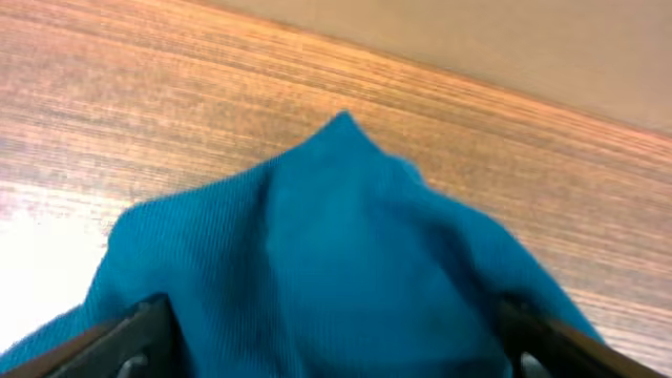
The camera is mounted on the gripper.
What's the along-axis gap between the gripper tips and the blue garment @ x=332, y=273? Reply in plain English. About 0.8 in, forward only.
